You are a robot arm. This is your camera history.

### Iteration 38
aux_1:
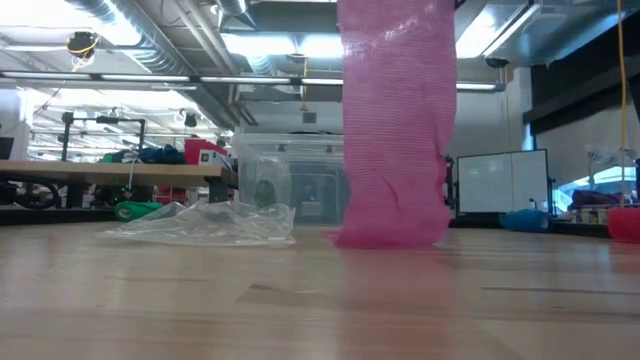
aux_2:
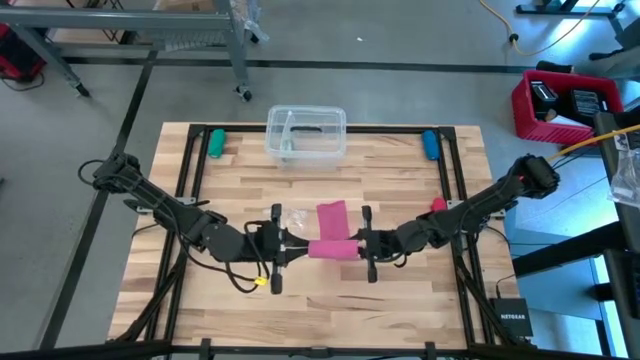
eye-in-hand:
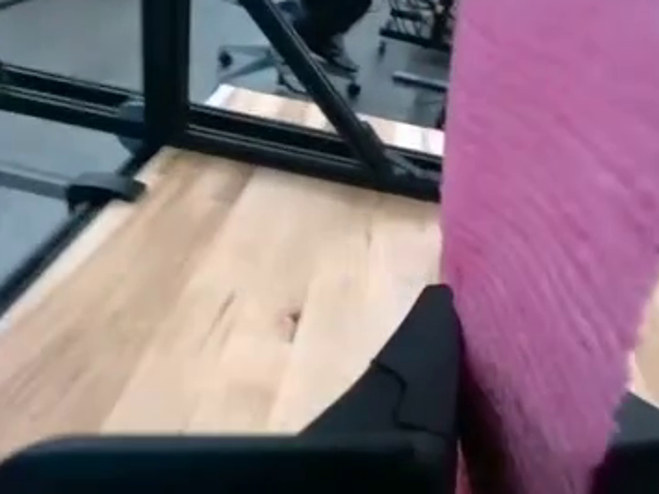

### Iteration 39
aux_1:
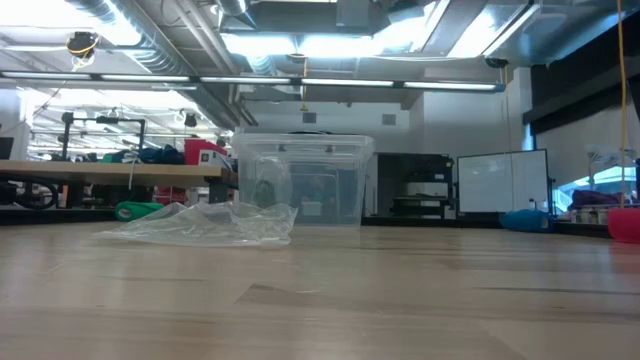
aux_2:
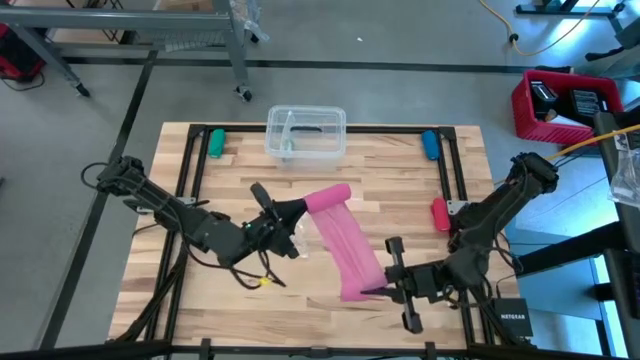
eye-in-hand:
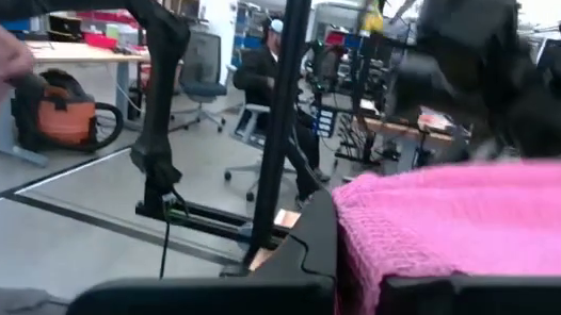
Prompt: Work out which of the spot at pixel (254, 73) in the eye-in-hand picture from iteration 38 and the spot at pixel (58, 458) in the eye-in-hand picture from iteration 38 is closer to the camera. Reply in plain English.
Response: For the spot at pixel (254, 73) in the eye-in-hand picture from iteration 38 versus the spot at pixel (58, 458) in the eye-in-hand picture from iteration 38, closer to the camera is the spot at pixel (58, 458) in the eye-in-hand picture from iteration 38.

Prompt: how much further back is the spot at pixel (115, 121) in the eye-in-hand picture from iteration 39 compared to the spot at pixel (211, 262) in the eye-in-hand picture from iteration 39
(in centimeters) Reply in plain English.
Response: Measured from the camera, the spot at pixel (115, 121) in the eye-in-hand picture from iteration 39 sits behind the spot at pixel (211, 262) in the eye-in-hand picture from iteration 39 by 143.0 cm.

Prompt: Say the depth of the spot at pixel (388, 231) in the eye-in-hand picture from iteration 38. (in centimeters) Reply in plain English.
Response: From the look of it, the spot at pixel (388, 231) in the eye-in-hand picture from iteration 38 is 55.8 cm from the camera.

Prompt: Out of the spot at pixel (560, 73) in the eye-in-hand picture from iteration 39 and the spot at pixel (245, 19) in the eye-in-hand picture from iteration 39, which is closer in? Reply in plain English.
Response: Between the spot at pixel (245, 19) in the eye-in-hand picture from iteration 39 and the spot at pixel (560, 73) in the eye-in-hand picture from iteration 39, the nearer to the camera turns out to be the spot at pixel (560, 73) in the eye-in-hand picture from iteration 39.

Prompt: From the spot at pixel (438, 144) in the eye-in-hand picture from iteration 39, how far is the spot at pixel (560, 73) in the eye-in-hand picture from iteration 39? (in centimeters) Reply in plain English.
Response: The actual distance between the spot at pixel (438, 144) in the eye-in-hand picture from iteration 39 and the spot at pixel (560, 73) in the eye-in-hand picture from iteration 39 is close to 194.5 cm.

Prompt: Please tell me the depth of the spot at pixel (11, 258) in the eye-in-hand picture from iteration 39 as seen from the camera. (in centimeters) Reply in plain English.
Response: From the look of it, the spot at pixel (11, 258) in the eye-in-hand picture from iteration 39 is 169.4 cm from the camera.

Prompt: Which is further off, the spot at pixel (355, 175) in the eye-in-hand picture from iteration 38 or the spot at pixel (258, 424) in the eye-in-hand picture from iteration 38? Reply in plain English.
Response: Comparing the spot at pixel (258, 424) in the eye-in-hand picture from iteration 38 and the spot at pixel (355, 175) in the eye-in-hand picture from iteration 38, the more distant object is the spot at pixel (355, 175) in the eye-in-hand picture from iteration 38.

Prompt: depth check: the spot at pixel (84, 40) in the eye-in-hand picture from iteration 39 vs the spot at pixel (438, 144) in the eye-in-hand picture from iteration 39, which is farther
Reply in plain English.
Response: Between the spot at pixel (84, 40) in the eye-in-hand picture from iteration 39 and the spot at pixel (438, 144) in the eye-in-hand picture from iteration 39, the more distant from the lens is the spot at pixel (84, 40) in the eye-in-hand picture from iteration 39.

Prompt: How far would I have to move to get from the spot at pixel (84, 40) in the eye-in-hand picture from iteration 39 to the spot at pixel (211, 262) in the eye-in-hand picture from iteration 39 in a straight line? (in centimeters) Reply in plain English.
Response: The actual distance between the spot at pixel (84, 40) in the eye-in-hand picture from iteration 39 and the spot at pixel (211, 262) in the eye-in-hand picture from iteration 39 is close to 288.6 cm.

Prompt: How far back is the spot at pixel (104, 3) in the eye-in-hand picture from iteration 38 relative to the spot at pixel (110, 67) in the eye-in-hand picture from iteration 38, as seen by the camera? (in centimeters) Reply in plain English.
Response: Relative to the spot at pixel (110, 67) in the eye-in-hand picture from iteration 38, the spot at pixel (104, 3) in the eye-in-hand picture from iteration 38 is further back by 71.3 cm.

